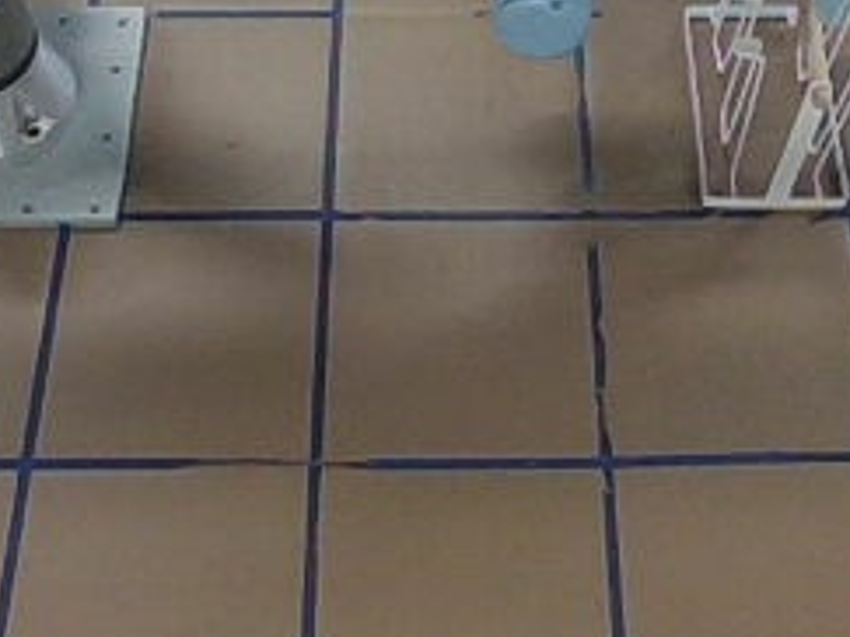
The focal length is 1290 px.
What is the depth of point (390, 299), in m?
1.141
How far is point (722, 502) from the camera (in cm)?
104.3
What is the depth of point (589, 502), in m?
1.044
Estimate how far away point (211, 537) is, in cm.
103.3
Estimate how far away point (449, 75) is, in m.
1.261
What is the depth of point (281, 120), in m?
1.236
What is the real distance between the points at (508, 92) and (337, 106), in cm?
16.6
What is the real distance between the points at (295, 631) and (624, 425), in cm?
31.6
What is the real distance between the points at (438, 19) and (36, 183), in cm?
42.2
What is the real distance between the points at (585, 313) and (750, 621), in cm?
29.1
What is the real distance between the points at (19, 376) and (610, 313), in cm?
51.3
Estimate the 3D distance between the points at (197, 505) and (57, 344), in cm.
19.9
